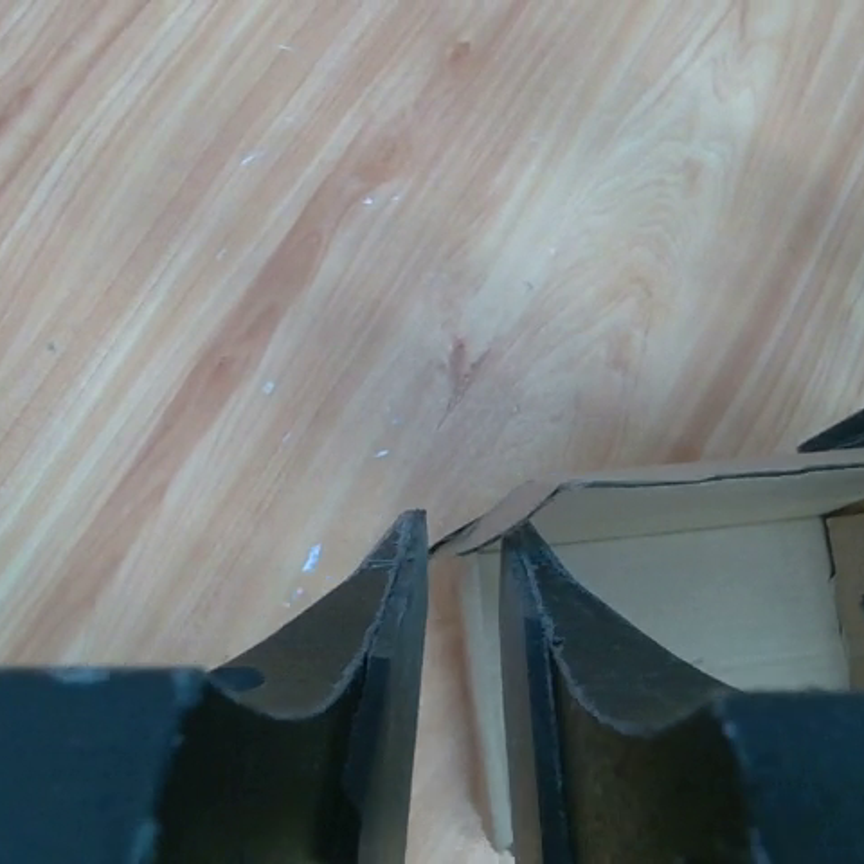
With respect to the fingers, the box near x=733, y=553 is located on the right.
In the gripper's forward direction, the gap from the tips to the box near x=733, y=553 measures 0.049 m.
